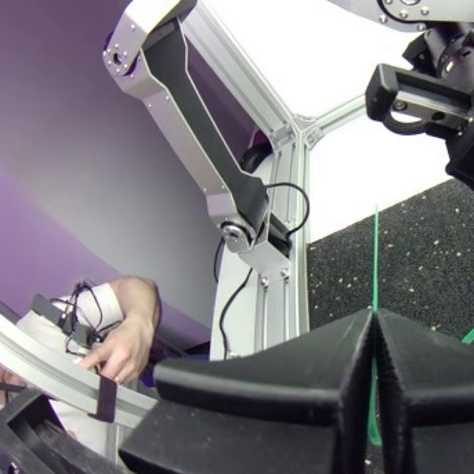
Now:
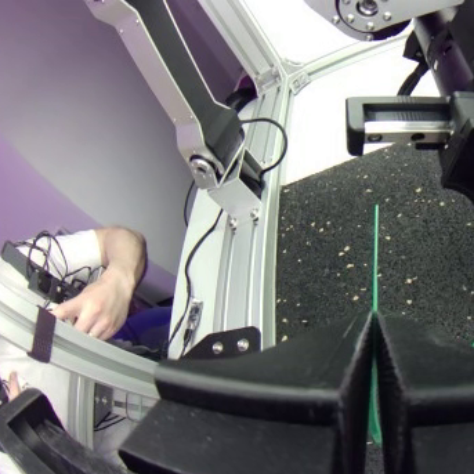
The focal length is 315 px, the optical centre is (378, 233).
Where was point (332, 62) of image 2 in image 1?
[343, 115]
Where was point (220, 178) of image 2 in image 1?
[251, 242]
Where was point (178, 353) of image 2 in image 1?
hidden
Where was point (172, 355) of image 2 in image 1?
hidden
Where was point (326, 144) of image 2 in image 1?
[347, 199]
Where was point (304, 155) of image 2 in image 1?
[325, 214]
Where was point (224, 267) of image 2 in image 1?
[260, 323]
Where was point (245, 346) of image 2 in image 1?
hidden
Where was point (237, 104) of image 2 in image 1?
[254, 160]
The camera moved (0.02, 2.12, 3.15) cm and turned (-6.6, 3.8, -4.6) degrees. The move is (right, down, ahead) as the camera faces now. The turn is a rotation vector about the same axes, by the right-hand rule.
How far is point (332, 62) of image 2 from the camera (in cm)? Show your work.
In image 1: (343, 115)
Lens distortion: too large to triangulate
Depth by eye ≈ 64.0 cm
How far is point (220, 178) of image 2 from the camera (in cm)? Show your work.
In image 1: (251, 242)
Lens distortion: too large to triangulate
Depth by eye ≈ 35.6 cm
